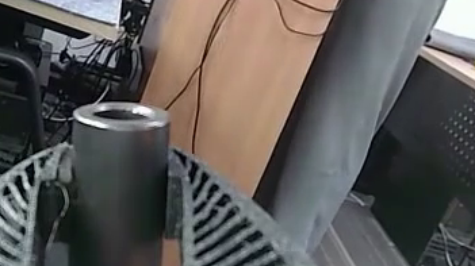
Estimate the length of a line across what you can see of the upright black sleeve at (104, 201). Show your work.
Real span ≈ 2.1 cm
Edges: (67, 198), (167, 208)
Apparent span = √((167 - 67)² + (208 - 198)²) = 100 px
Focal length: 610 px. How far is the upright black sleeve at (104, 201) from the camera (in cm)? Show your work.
Depth = focal length · real span / apparent span = 610 · 2.1 / 100 = 12.8 cm
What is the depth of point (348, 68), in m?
1.154
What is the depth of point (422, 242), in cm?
158.5
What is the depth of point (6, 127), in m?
1.228
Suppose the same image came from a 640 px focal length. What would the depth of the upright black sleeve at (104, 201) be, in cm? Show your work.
Depth = focal length · real span / apparent span = 640 · 2.1 / 100 = 13.4 cm
